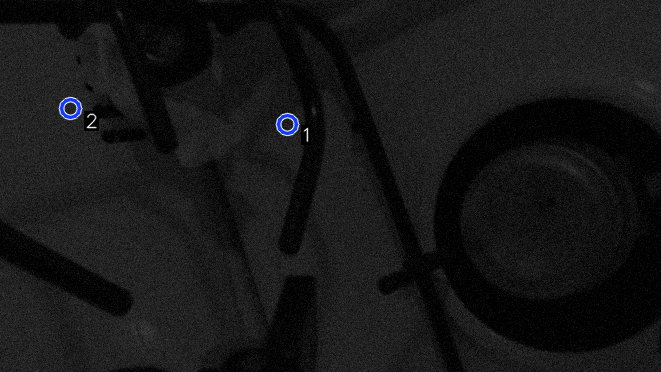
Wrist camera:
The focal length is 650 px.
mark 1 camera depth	29.5 centimeters
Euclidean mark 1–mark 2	8.9 centimeters
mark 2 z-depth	25.6 centimeters
